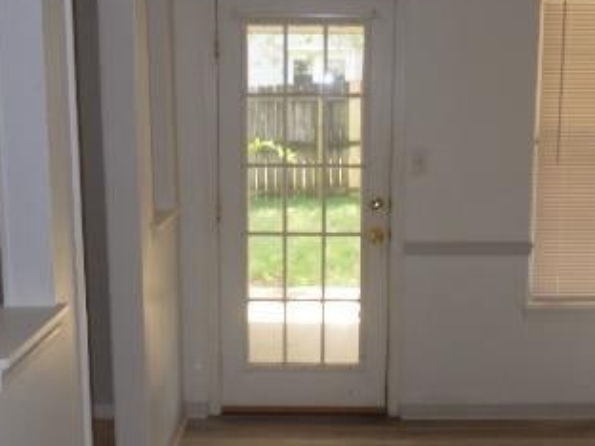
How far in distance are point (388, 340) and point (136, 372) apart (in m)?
1.57

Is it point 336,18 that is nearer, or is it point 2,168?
point 2,168

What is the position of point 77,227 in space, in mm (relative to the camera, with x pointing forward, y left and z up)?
(2822, 605, -15)

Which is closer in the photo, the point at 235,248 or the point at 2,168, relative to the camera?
the point at 2,168

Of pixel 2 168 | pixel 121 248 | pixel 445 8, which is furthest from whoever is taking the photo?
pixel 445 8

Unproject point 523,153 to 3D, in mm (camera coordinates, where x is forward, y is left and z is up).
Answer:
(4836, -1066, 326)

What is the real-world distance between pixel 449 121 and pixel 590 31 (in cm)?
76

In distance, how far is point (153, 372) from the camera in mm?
4033

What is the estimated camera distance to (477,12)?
4.76m

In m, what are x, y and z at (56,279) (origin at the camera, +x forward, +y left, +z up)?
(2.58, 0.61, -0.14)

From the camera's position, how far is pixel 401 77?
4801 millimetres

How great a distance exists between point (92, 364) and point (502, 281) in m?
2.06

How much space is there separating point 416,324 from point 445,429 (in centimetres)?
53

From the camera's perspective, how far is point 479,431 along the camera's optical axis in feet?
15.8

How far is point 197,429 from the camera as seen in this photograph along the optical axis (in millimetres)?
4818

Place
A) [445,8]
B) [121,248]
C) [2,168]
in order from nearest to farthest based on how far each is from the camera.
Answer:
1. [2,168]
2. [121,248]
3. [445,8]

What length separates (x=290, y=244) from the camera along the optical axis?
496 centimetres

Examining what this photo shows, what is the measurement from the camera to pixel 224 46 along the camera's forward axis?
482 cm

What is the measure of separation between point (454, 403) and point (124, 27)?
8.00 ft

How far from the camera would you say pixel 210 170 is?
4.87 meters

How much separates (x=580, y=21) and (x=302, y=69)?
130 cm

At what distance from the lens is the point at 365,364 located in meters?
5.02

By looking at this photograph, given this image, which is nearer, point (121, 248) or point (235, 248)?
point (121, 248)
